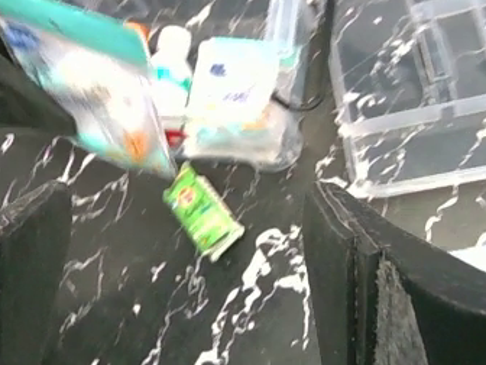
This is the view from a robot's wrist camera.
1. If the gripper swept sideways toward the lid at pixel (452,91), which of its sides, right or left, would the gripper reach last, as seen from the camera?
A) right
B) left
A
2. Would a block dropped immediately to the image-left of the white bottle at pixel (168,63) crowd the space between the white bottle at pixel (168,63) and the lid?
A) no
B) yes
A
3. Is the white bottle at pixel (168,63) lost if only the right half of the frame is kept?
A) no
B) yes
B
